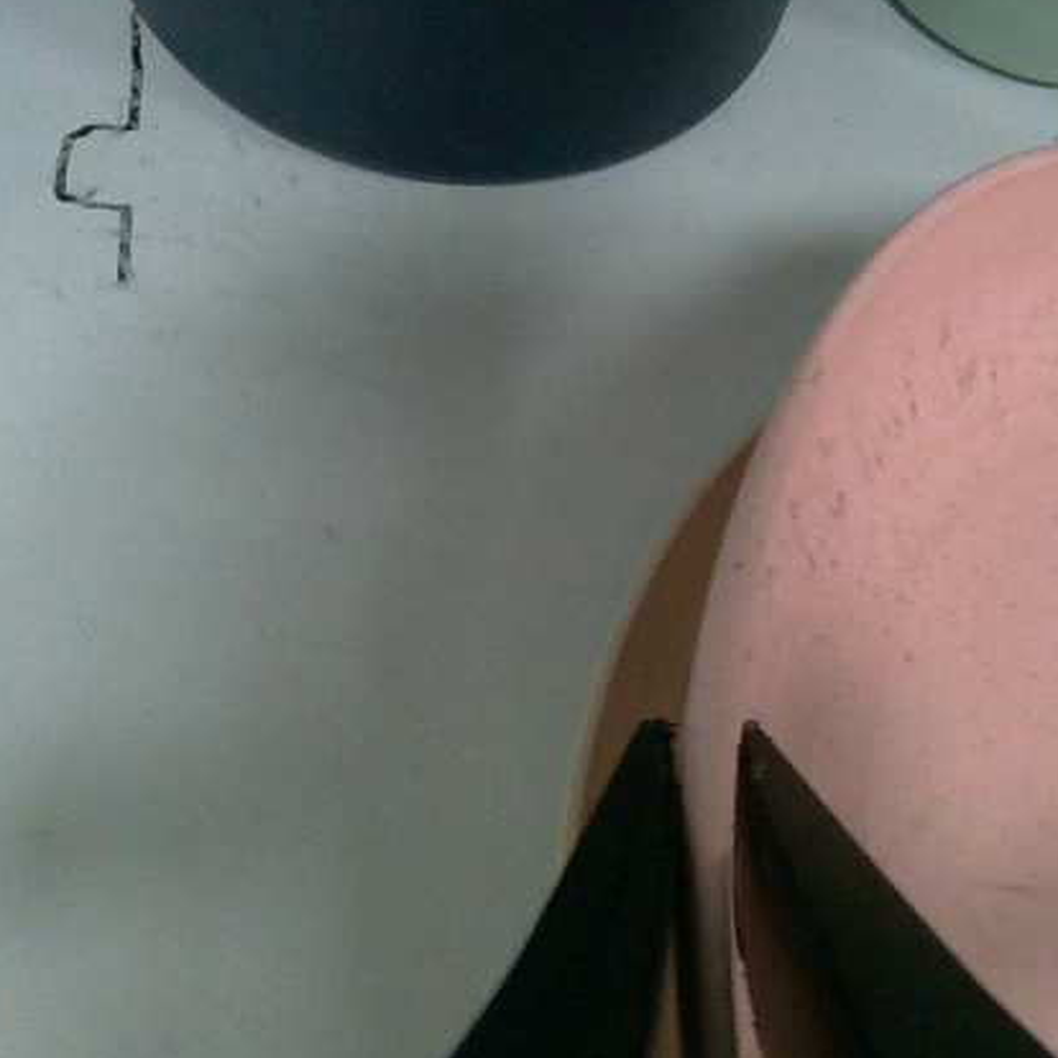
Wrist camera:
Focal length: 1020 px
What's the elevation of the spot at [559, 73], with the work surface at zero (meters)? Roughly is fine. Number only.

0.03

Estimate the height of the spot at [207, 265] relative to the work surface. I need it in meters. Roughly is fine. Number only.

0.00

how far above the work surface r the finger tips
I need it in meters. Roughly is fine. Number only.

0.07

